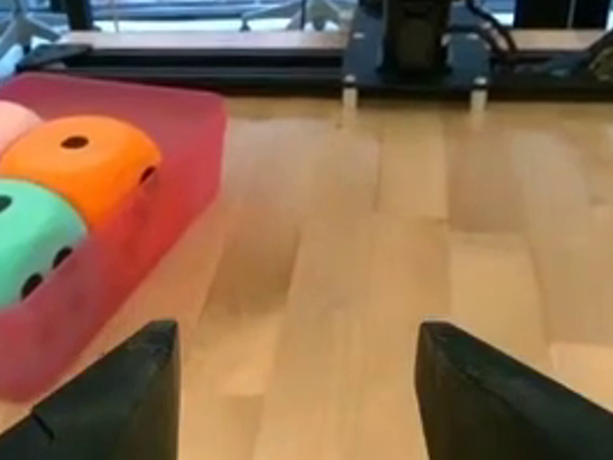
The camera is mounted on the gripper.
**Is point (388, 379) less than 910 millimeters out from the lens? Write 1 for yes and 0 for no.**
1

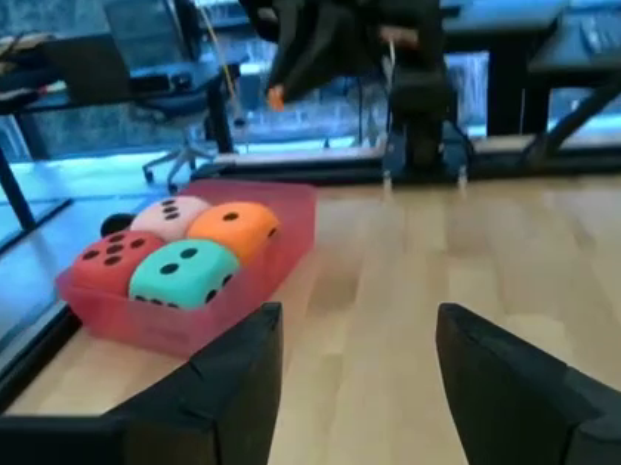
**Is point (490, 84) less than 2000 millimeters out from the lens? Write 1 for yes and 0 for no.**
1

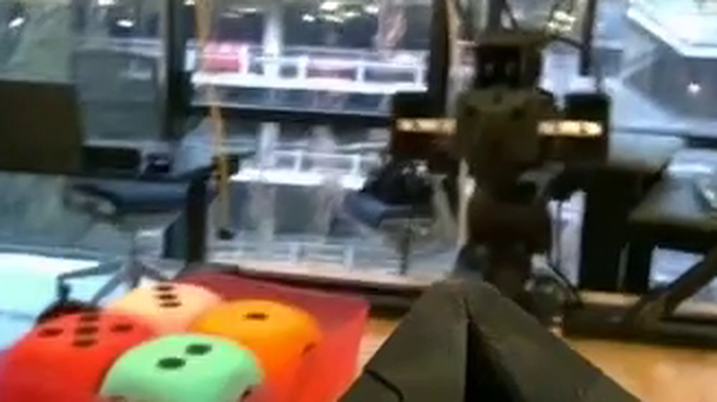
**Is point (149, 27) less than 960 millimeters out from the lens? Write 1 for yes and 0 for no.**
0

